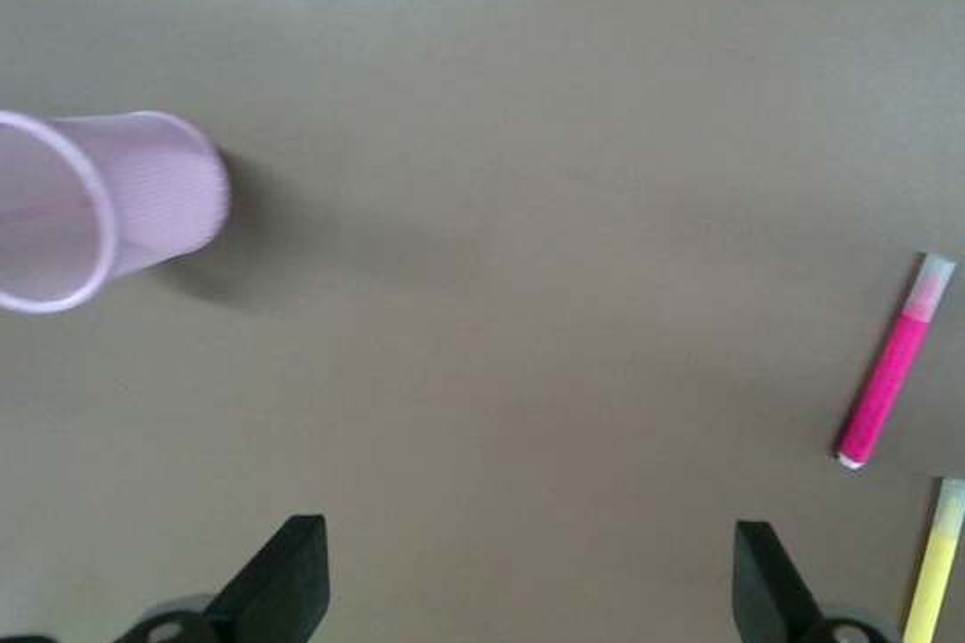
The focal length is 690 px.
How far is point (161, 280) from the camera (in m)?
0.413
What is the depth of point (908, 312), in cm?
37.9
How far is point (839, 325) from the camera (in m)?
0.391
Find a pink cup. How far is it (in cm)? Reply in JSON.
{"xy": [109, 196], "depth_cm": 30.1}
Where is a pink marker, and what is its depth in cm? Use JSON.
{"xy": [908, 333], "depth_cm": 38.0}
